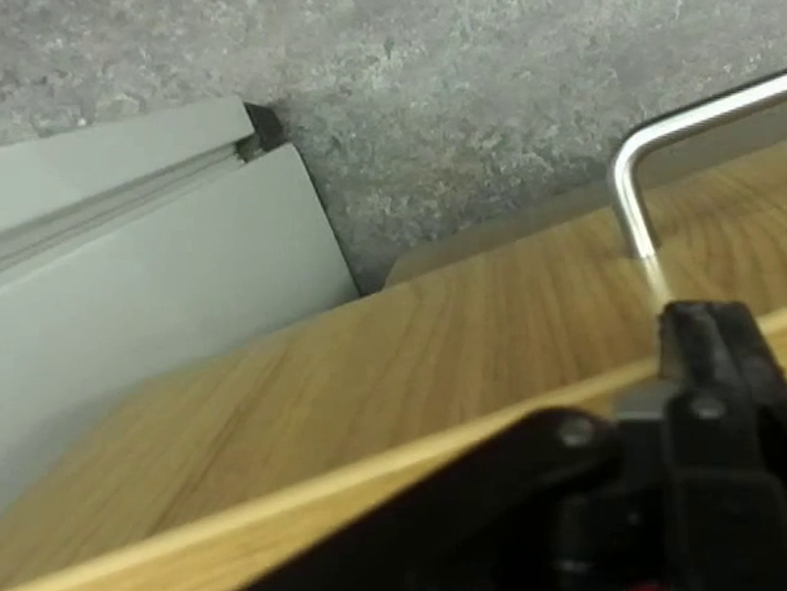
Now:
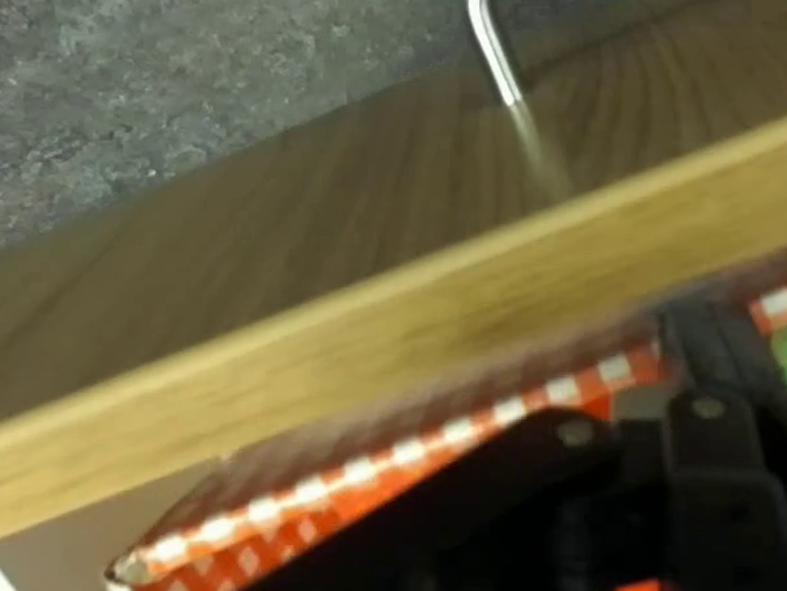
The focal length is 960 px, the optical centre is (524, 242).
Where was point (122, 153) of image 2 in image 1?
[59, 102]
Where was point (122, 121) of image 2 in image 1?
[62, 67]
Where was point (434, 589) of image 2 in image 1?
on the gripper
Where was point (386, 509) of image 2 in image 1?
on the gripper
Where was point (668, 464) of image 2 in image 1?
on the gripper
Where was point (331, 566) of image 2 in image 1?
on the gripper
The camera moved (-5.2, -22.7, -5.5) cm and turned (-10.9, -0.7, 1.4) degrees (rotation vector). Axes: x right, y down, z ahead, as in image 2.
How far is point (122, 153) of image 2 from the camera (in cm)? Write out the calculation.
Same point in image 1: (59, 102)
Lens distortion: small
With the camera's turn undone = (59, 102) rotated by (10.9, 0.7, -1.4) degrees = (47, -79)
Shift in y = -79 - 153 = -232 px
Pixels from centre = -79 - 242 = -321 px
Depth = (focal length · move down - pixels from centre · move ahead) / shift = (960 · (-22.7) - (-321) · (-5.5)) / (-232) = (-21792 - 1765.5) / (-232) = -23557.5 / (-232) = 101.5 cm
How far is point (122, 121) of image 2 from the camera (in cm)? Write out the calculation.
Same point in image 1: (62, 67)
Lens distortion: small
With the camera's turn undone = (62, 67) rotated by (10.9, 0.7, -1.4) degrees = (45, -117)
Shift in y = -117 - 121 = -238 px
Pixels from centre = -117 - 242 = -359 px
Depth = (focal length · move down - pixels from centre · move ahead) / shift = (960 · (-22.7) - (-359) · (-5.5)) / (-238) = (-21792 - 1974.5) / (-238) = -23766.5 / (-238) = 99.9 cm
